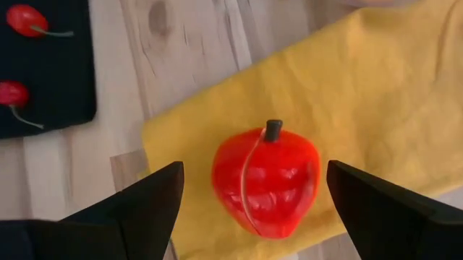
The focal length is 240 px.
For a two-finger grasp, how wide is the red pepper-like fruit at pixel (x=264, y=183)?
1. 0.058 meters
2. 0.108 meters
1
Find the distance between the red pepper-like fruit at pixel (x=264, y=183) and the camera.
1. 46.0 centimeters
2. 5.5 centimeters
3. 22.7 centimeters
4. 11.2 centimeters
4
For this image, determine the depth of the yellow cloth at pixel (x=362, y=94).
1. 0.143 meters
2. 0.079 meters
1
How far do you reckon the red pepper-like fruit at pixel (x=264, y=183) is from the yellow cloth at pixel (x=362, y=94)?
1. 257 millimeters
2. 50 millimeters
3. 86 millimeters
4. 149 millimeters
3
